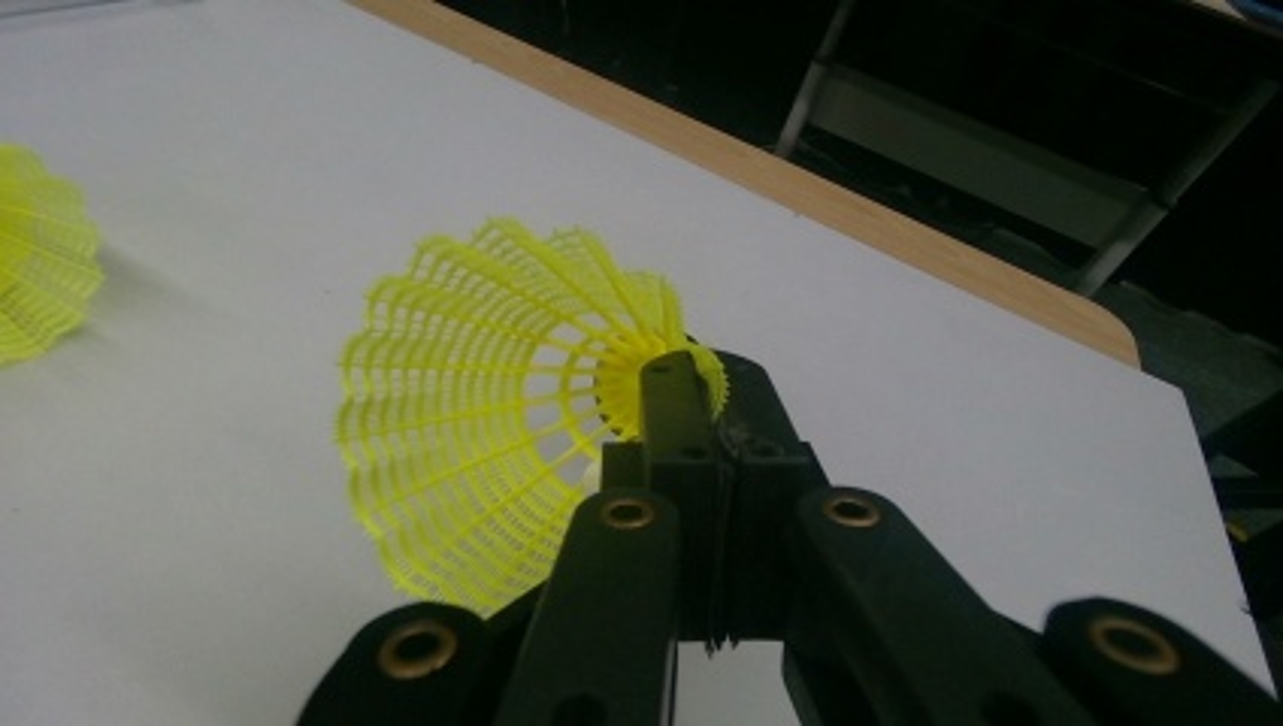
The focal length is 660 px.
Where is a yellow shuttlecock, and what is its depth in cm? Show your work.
Pixel: (49, 276)
Endpoints: (51, 176), (51, 346)
Span in the image = 346 − 176 = 170 px
Physical span ≈ 4.8 cm
Depth = focal length × physical span ÷ span in the image = 660 × 4.8 ÷ 170 = 18.6 cm
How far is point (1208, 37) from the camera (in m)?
1.240
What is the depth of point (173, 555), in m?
0.151
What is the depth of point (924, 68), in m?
1.474
